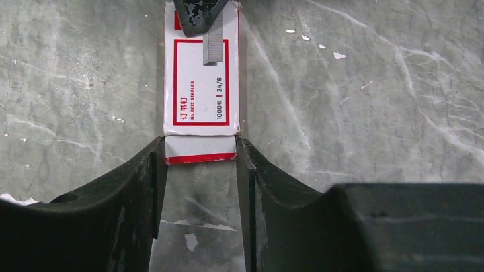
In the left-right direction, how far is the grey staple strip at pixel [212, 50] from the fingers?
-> 0.2 in to the right.
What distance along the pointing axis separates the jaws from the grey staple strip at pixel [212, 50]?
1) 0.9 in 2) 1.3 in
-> 2
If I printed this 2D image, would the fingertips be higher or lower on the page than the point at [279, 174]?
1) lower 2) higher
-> 2
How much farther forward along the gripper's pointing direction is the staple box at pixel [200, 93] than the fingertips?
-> 0.6 in.
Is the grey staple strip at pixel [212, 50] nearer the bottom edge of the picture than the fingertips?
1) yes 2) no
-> 2
